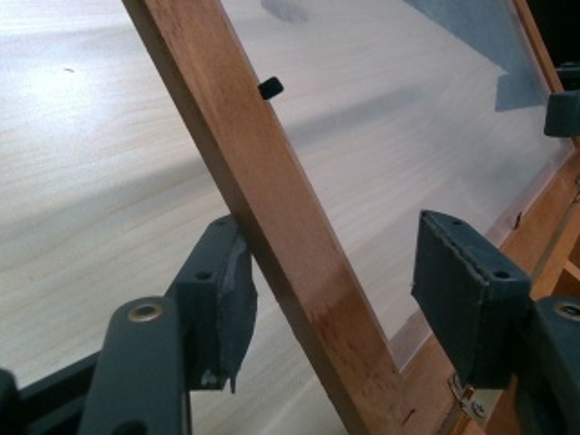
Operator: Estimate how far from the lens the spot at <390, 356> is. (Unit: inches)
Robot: 3.8 in.
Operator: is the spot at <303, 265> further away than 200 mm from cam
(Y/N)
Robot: N.
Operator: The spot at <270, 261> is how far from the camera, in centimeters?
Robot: 8.3 cm.
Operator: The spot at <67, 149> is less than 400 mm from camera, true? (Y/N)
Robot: Y.
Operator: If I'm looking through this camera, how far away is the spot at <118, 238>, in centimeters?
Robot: 16.3 cm.
